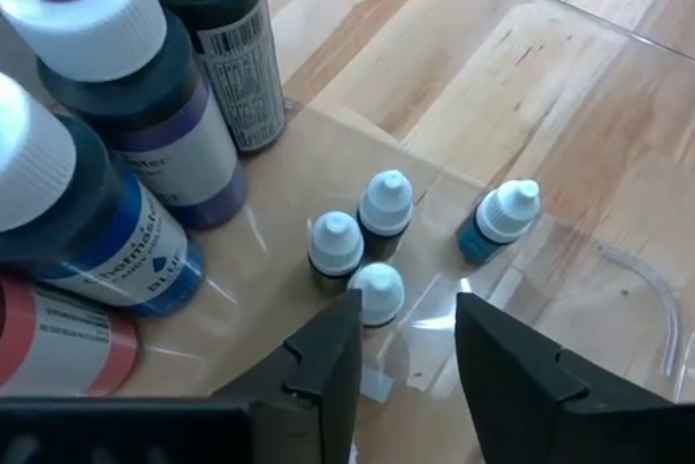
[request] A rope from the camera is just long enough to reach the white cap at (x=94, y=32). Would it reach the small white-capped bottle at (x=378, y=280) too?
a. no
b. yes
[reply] a. no
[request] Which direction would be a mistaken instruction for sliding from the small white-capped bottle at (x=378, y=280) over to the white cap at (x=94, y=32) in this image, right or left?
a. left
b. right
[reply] b. right
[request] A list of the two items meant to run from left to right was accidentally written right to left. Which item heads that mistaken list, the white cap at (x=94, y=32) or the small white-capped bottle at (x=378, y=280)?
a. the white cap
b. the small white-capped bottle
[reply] b. the small white-capped bottle
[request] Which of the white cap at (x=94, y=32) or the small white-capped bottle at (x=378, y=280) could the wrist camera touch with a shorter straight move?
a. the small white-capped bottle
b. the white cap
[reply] b. the white cap
